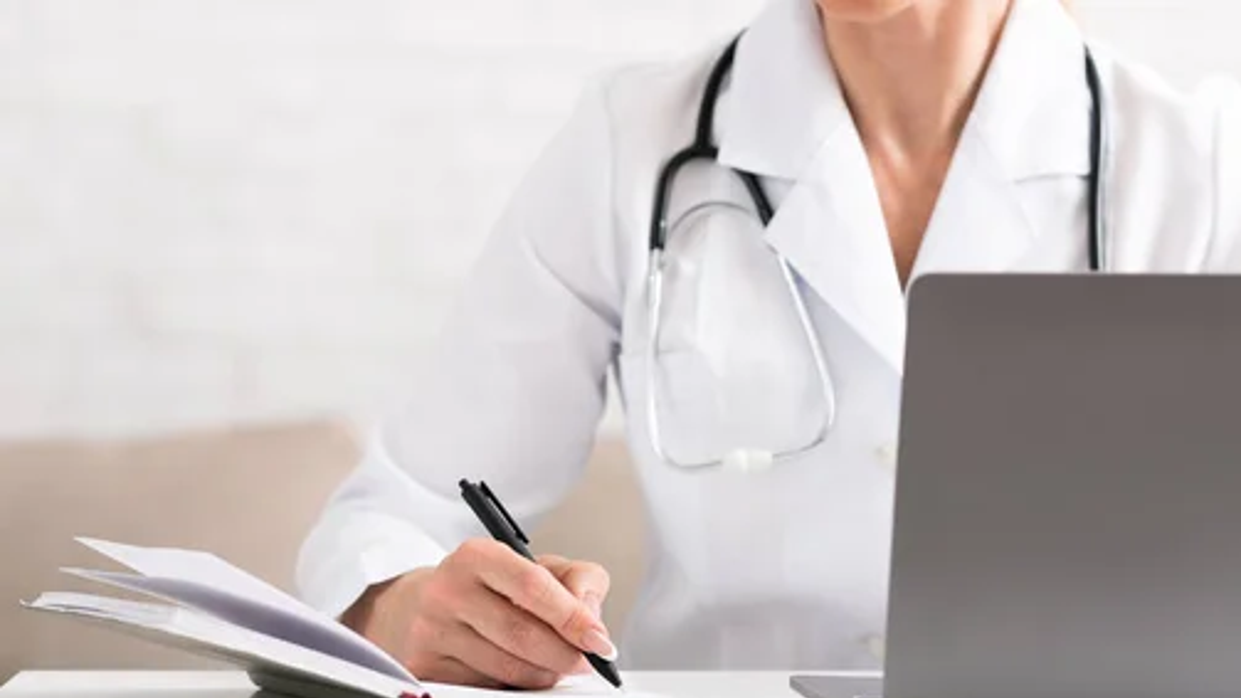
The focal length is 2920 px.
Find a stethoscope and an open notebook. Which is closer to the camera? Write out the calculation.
Stethoscope: at (788, 275), depth ≈ 186.5 cm
Open notebook: at (302, 642), depth ≈ 130.6 cm
Compare the depths: 130.6 < 186.5
Closer: open notebook
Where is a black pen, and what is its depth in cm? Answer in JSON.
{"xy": [519, 543], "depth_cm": 145.5}
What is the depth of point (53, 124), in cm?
216.2
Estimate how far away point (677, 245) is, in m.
1.900
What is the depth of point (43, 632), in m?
2.137
